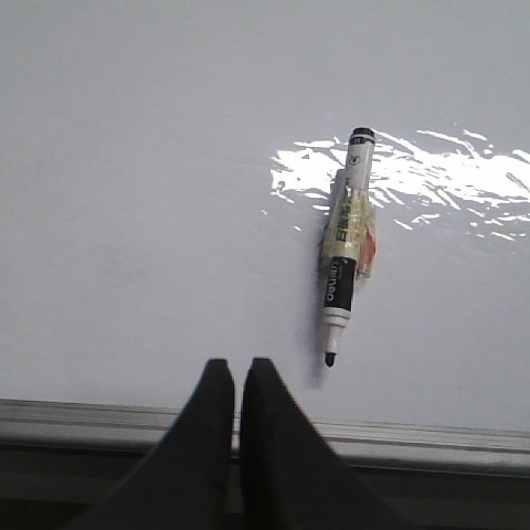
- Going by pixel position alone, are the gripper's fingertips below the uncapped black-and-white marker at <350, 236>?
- Yes.
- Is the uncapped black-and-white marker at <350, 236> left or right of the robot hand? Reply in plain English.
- Measured against the claw, the uncapped black-and-white marker at <350, 236> lies right.
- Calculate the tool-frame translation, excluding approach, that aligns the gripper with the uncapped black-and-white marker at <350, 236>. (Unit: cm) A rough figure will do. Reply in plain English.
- The in-plane displacement from the gripper axis to the uncapped black-and-white marker at <350, 236> amounts to 6cm to the right and 3cm down.
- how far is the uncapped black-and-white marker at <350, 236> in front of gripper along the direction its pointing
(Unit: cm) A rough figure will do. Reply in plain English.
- To be level with the uncapped black-and-white marker at <350, 236>, the gripper must still advance 18cm.
